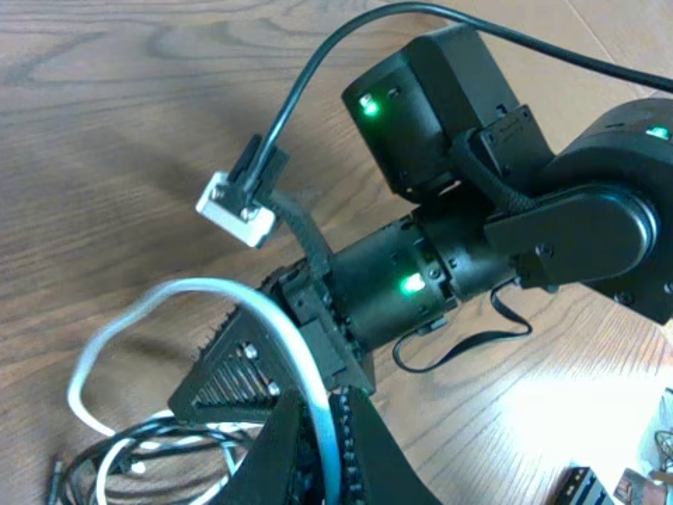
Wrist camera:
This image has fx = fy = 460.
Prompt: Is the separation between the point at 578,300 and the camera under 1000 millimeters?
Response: Yes

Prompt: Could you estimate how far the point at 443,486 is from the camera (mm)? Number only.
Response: 450

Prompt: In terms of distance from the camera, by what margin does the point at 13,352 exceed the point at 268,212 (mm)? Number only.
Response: 85

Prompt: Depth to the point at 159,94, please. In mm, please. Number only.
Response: 461

